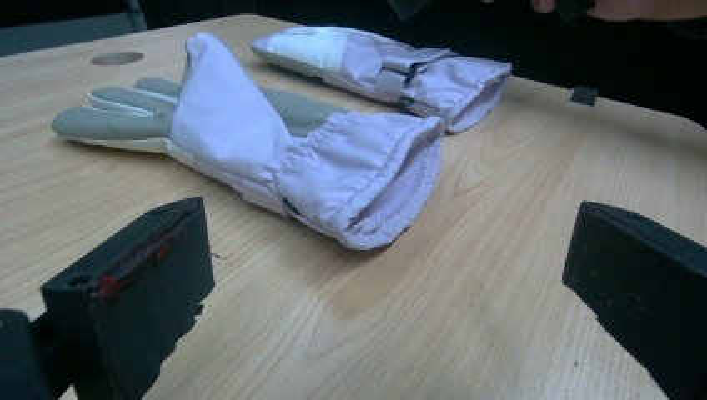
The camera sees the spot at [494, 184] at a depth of 9.0 in.
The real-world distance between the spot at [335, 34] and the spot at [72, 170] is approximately 10.3 in.
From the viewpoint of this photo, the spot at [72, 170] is 8.6 in away.
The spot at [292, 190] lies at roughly 6.6 in from the camera.
